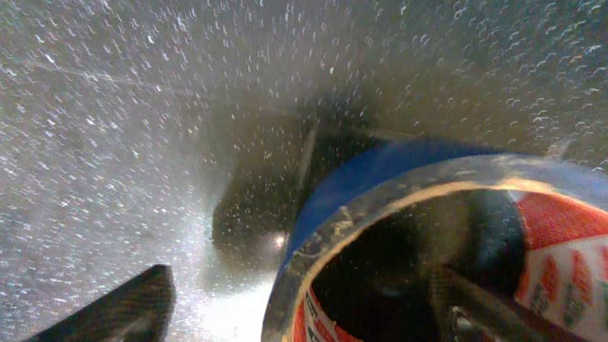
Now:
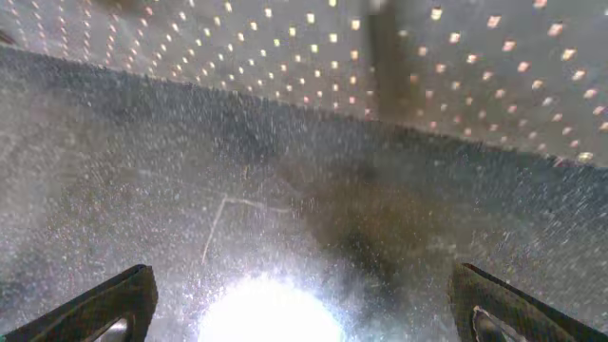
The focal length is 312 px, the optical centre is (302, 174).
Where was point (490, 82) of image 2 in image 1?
out of view
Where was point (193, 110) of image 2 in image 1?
out of view
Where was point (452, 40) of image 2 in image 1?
out of view
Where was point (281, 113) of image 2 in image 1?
out of view
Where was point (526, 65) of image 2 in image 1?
out of view
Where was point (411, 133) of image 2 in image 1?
out of view
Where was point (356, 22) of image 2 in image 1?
out of view
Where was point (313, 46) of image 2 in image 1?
out of view
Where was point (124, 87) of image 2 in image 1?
out of view
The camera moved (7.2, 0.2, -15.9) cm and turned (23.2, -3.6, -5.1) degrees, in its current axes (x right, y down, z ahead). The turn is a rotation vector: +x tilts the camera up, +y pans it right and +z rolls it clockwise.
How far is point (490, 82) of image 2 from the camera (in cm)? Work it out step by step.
In image 1: out of view, so can't triangulate
Estimated depth ~ 18.2 cm
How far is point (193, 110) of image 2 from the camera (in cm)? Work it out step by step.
In image 1: out of view, so can't triangulate
Estimated depth ~ 29.6 cm
